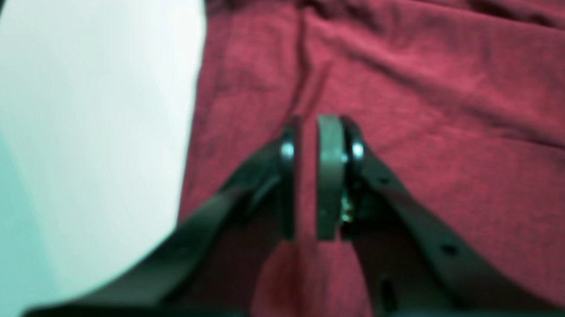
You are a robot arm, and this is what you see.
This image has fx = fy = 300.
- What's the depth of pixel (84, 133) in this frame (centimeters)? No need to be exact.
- 22 cm
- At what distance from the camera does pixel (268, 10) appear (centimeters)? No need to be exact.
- 20 cm
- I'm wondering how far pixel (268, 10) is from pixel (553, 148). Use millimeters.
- 202 mm
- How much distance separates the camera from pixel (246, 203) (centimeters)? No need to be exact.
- 8 cm
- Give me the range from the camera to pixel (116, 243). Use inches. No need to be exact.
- 8 in
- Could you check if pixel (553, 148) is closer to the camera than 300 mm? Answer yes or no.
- yes
